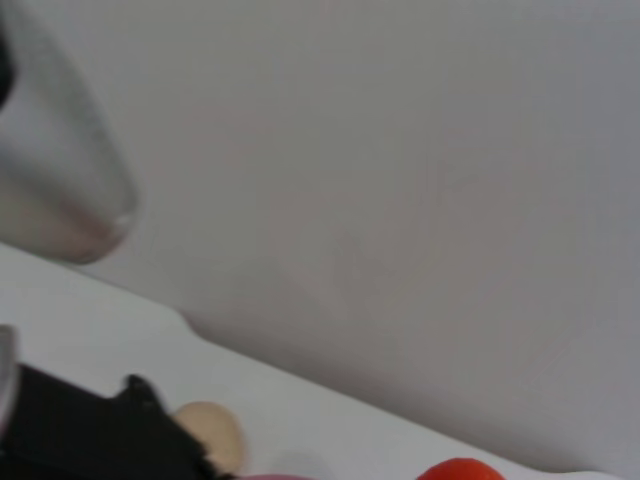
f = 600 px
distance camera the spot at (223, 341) Roughly 57.6 cm
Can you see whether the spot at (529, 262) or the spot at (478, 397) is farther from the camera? The spot at (478, 397)
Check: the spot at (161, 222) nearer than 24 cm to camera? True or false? False
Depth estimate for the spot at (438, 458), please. Roughly 46.5 cm
